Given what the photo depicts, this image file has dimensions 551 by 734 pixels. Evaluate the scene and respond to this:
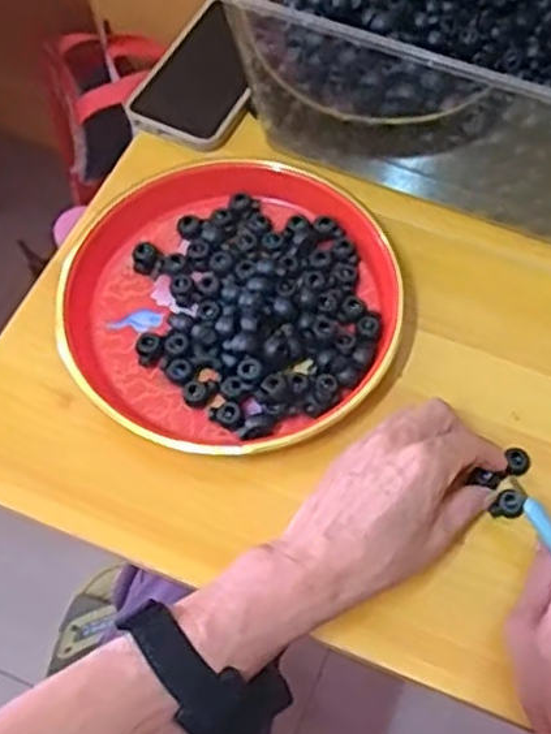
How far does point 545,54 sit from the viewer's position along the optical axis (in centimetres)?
60.3

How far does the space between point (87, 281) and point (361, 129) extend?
0.207 meters

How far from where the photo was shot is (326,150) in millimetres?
599

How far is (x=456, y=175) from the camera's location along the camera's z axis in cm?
56.4

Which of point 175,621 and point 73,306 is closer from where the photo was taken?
point 175,621

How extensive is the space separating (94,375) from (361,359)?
0.172 m

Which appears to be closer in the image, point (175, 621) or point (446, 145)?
point (175, 621)

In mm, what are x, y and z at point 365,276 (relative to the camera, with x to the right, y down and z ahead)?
(63, -61, 569)

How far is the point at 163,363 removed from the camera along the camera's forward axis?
0.542m

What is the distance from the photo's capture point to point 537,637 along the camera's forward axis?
411 mm

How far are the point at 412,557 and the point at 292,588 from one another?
69 millimetres

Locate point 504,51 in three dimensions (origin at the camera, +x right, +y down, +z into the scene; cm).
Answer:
(16.4, -22.3, 59.3)

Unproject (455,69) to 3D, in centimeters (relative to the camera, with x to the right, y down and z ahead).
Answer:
(10.3, -16.7, 47.5)

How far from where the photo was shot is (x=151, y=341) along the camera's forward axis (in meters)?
0.546

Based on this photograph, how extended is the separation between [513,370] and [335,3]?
26.2 centimetres

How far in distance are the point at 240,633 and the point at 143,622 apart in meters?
0.047

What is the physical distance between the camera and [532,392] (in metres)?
0.542

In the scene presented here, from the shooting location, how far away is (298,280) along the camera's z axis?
556 mm

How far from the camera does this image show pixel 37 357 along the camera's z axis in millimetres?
548

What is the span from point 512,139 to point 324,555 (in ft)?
0.935

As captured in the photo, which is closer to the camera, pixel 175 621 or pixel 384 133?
pixel 175 621
